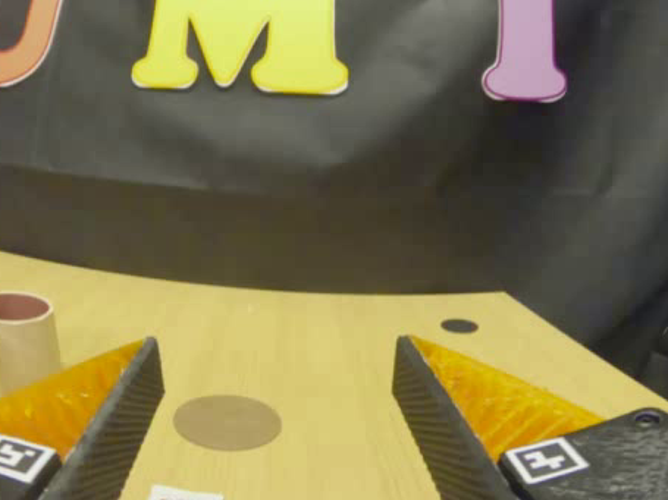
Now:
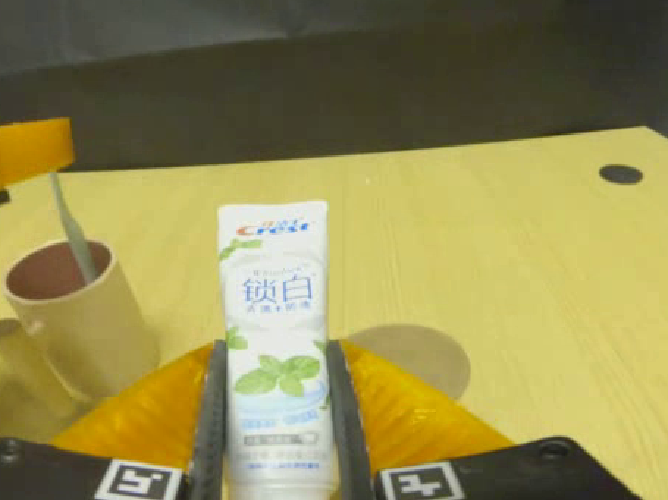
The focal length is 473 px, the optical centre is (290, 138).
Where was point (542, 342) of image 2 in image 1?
[334, 431]
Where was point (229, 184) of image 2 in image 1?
[142, 291]
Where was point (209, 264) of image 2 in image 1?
[112, 341]
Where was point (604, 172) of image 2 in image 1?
[445, 323]
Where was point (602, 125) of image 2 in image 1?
[462, 289]
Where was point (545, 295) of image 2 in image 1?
[349, 403]
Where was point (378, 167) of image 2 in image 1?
[258, 300]
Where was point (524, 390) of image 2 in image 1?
[318, 468]
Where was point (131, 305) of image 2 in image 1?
[54, 348]
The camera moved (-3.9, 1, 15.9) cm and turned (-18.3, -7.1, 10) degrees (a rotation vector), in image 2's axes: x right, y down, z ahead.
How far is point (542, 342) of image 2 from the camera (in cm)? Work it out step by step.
In image 1: (334, 431)
Lens distortion: too large to triangulate
Estimated depth ≈ 25.2 cm
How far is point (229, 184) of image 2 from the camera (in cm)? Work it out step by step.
In image 1: (142, 291)
Lens distortion: too large to triangulate
Estimated depth ≈ 58.0 cm
